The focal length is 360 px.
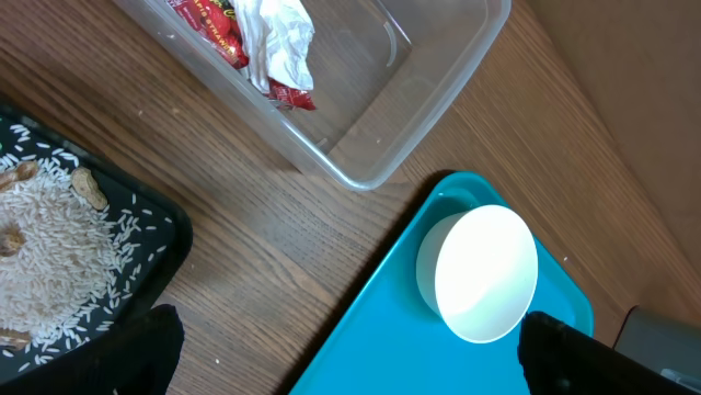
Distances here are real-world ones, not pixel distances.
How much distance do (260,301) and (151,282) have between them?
0.08m

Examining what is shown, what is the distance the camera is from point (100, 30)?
0.737 feet

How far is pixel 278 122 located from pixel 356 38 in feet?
0.52

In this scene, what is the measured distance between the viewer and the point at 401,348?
1.079 ft

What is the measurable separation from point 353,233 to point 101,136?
0.19 meters

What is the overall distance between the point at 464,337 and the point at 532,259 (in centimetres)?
9.6

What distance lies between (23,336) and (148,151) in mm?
128

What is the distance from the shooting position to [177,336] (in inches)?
3.75

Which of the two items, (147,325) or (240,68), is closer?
(147,325)

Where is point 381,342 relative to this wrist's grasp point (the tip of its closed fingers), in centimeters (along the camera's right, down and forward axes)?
(2.8, 9.6, 22.4)

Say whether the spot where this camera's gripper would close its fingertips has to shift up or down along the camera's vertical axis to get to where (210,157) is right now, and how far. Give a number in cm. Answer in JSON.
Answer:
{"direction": "up", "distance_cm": 6.3}

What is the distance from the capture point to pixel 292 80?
233 millimetres

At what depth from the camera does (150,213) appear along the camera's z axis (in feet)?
0.77

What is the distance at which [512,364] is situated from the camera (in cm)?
39.3

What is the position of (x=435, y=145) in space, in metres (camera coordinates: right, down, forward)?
(0.080, -0.051, 0.340)

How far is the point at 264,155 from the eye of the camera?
10.69 inches

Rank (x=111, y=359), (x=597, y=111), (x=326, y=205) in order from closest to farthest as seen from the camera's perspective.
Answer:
(x=111, y=359)
(x=326, y=205)
(x=597, y=111)

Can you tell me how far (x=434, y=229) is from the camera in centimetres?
32.7

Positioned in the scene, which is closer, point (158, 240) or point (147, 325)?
point (147, 325)

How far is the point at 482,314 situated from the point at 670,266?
415mm

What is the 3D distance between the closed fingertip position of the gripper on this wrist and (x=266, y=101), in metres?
0.12

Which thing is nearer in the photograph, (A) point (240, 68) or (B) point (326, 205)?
(A) point (240, 68)

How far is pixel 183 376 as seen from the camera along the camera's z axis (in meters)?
0.25

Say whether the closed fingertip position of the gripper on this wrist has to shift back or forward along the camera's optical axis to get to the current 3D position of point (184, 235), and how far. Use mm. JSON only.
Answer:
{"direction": "forward", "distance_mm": 150}

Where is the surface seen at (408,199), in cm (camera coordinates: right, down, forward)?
(5.2, 0.1, 32.9)

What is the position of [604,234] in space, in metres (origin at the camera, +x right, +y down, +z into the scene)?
(0.330, 0.047, 0.461)

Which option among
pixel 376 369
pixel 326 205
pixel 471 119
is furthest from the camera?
pixel 471 119
